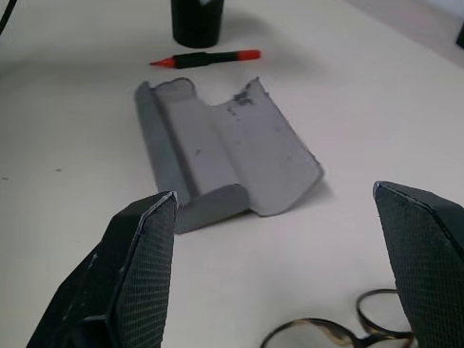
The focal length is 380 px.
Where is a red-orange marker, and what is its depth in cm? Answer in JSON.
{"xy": [204, 58], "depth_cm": 43.9}
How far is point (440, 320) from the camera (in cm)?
7.1
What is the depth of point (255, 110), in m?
0.354
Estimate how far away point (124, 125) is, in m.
0.344
